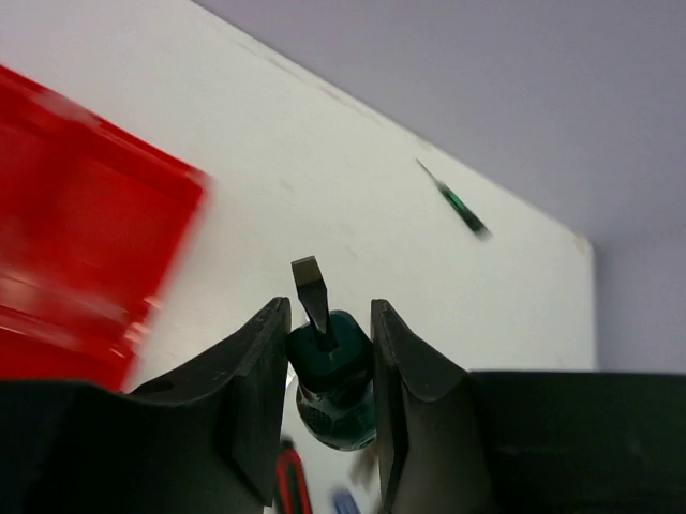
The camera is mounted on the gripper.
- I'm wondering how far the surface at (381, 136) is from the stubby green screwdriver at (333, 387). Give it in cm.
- 48.3cm
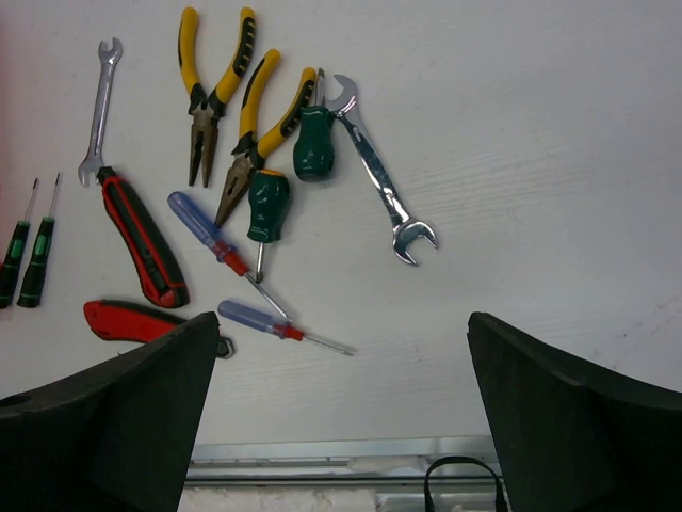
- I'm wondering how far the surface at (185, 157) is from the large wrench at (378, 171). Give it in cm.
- 18.8cm
